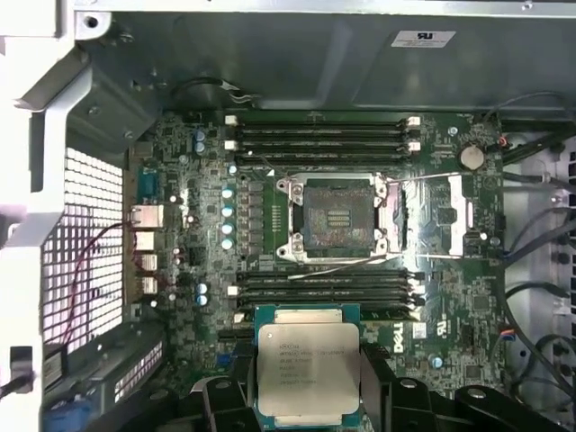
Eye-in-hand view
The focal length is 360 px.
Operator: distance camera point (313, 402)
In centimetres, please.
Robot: Around 14.3cm.
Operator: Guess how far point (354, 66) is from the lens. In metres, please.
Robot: Around 0.226m.
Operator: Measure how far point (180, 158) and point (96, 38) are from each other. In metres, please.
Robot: Around 0.148m.
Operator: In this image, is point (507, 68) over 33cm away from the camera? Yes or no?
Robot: No.
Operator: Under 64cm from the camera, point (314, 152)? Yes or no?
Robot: Yes.
